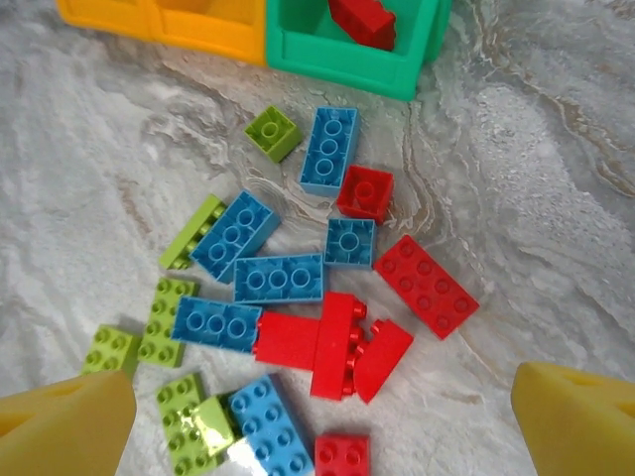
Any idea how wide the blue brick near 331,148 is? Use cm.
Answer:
3.4 centimetres.
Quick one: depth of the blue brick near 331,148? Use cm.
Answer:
29.0 centimetres.
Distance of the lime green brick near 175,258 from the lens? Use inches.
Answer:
11.0 inches.
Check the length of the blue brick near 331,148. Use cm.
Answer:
6.7 centimetres.
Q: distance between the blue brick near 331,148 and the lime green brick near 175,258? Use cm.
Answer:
14.0 centimetres.
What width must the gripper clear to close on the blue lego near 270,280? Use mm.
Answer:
32 millimetres.
